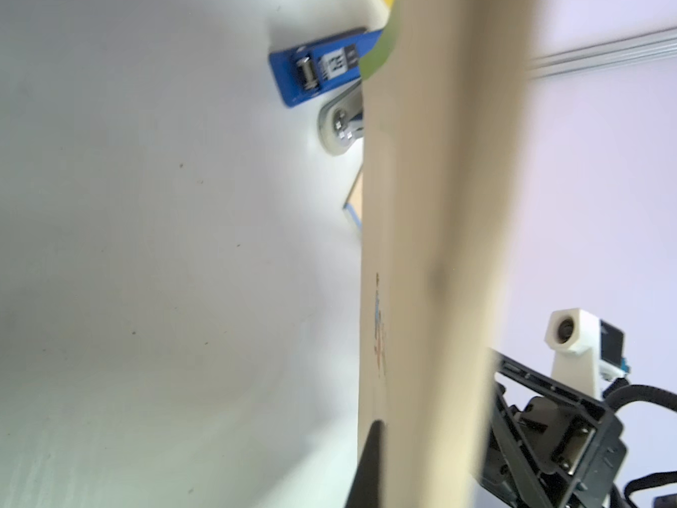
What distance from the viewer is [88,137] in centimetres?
15.8

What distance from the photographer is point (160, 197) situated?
183mm

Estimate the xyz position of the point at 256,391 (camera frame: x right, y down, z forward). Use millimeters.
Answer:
(-51, 84, 235)

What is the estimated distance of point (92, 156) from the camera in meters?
0.16

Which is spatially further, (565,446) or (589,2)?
(589,2)

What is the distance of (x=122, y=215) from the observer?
169 millimetres

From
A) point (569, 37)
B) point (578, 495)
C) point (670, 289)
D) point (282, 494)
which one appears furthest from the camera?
point (569, 37)

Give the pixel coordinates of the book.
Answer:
(434, 248)

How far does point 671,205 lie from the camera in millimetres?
506

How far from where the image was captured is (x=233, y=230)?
8.62 inches

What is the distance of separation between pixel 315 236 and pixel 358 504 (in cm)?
22.8

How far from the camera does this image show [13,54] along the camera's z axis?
0.456 feet

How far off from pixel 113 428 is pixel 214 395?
0.05m

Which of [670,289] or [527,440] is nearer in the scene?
[527,440]

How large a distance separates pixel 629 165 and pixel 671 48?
210 mm

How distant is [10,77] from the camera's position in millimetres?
139

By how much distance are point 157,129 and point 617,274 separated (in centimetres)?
70.3

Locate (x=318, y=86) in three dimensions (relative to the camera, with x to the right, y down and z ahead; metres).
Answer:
(-0.013, -0.110, 0.238)
